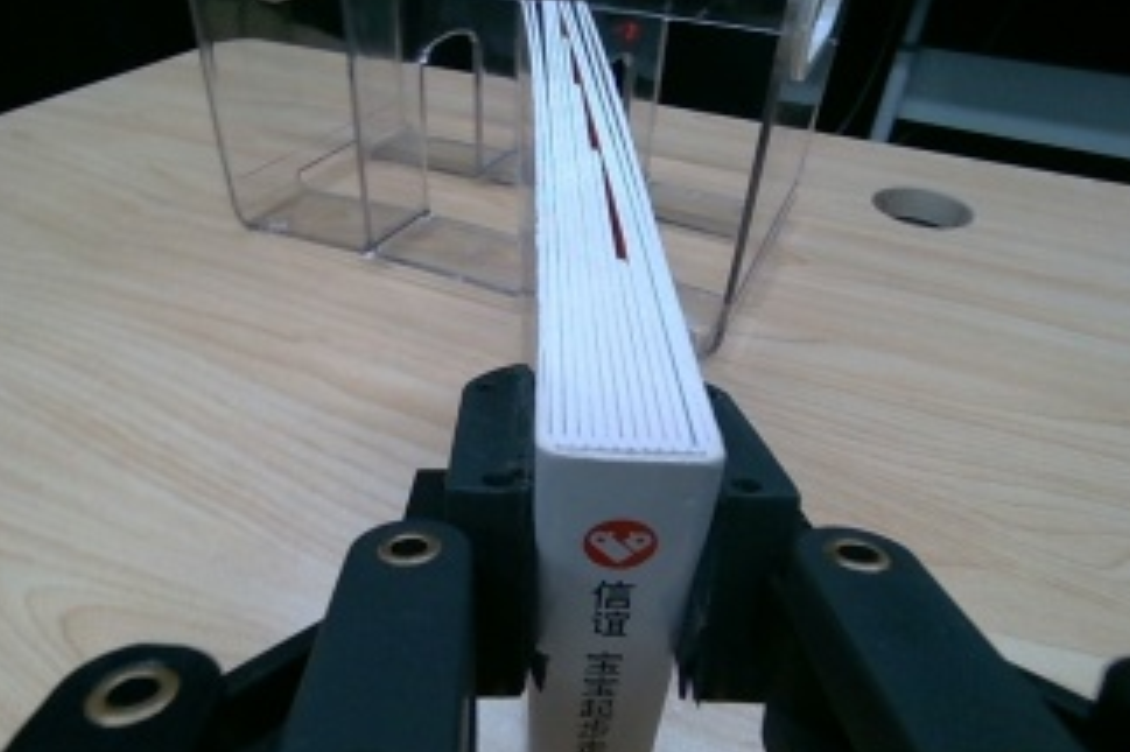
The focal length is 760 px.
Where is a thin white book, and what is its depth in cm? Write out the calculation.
Location: (627, 445)
Opposite edges: (536, 414), (711, 413)
Span in pixels = √((711 - 536)² + (414 - 413)²) = 175 px
Actual span ≈ 1.7 cm
Distance = focal length · actual span / span in pixels = 760 · 1.7 / 175 = 7.4 cm
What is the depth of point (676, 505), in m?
0.071
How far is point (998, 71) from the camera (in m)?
1.506
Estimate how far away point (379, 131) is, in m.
0.316
